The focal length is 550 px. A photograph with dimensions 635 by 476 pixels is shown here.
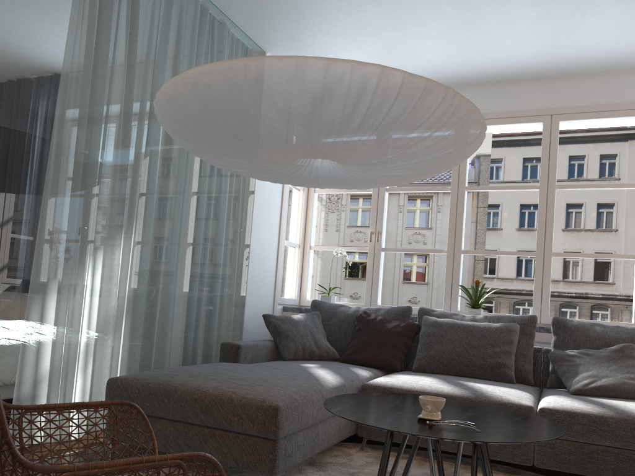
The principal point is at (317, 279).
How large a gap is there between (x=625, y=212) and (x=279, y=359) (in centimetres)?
5602

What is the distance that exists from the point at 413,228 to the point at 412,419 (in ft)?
202

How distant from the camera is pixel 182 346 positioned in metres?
3.53

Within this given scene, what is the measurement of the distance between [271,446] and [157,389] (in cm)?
63

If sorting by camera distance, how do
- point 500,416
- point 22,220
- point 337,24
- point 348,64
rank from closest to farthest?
point 348,64, point 500,416, point 22,220, point 337,24

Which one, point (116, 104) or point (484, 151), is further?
point (484, 151)

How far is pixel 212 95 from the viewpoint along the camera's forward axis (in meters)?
1.96

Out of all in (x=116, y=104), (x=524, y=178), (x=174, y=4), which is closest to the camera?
(x=116, y=104)

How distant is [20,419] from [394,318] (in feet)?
9.11

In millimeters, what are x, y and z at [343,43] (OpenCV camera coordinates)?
(191, -1751, 4065)

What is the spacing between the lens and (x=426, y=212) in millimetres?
61403

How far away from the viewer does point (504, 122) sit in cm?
446

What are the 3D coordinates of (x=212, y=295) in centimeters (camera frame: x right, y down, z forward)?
(-73, 12, 381)

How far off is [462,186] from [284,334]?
1966 mm

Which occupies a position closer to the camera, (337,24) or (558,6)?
(558,6)

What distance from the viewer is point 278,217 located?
4.62 meters

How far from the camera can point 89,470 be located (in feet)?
3.93

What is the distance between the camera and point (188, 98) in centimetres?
203

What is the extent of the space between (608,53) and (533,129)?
84.1 ft

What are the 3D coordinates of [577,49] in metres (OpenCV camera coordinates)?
(1.85, -1.63, 3.90)

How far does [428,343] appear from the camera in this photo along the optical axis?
3.73 meters

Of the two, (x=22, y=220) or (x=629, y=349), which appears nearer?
(x=22, y=220)

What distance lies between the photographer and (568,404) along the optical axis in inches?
112
